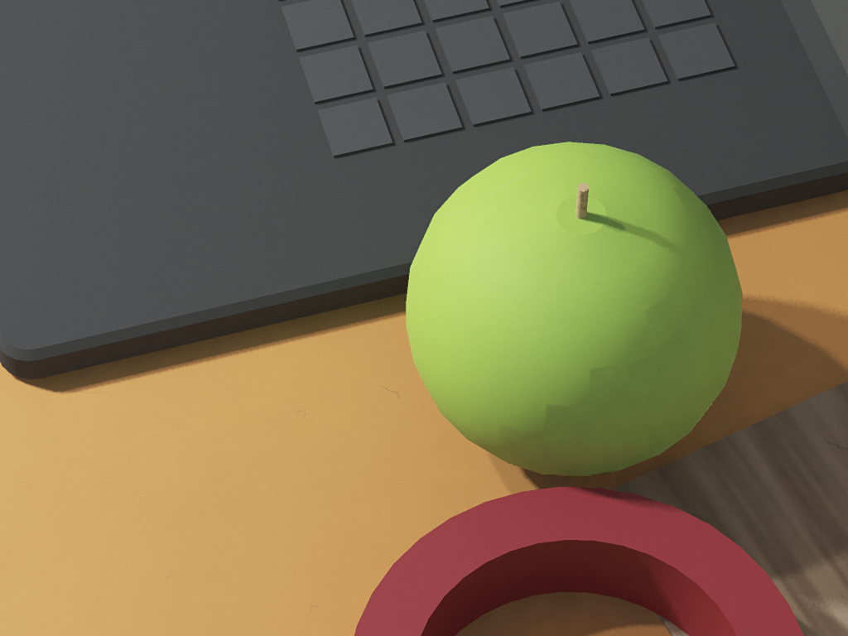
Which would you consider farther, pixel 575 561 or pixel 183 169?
pixel 183 169

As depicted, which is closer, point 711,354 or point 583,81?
point 711,354

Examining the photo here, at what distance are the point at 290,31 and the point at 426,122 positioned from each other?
48 mm

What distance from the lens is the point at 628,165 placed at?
657mm

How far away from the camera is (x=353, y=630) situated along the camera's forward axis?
66.4 cm

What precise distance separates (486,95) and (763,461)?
5.00 inches

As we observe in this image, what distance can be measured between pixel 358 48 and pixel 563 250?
139mm

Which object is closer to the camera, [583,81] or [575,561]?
[575,561]

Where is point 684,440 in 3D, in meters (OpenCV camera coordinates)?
(0.065, 0.030, 0.696)

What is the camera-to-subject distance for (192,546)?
677 millimetres

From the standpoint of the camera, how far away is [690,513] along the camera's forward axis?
682 mm

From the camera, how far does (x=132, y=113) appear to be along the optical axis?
0.740 meters

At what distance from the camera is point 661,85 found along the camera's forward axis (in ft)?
2.450

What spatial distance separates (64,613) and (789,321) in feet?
0.650

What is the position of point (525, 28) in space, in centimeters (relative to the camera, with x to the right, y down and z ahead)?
(2.7, -7.8, 75.7)

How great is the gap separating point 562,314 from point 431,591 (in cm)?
7.0

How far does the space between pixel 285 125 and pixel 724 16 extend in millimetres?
124

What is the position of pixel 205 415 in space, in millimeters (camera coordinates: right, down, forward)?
(-54, 24, 699)

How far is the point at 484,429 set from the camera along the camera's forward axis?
65.3 cm

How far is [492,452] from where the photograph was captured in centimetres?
66.3

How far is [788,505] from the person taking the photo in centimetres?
68.3
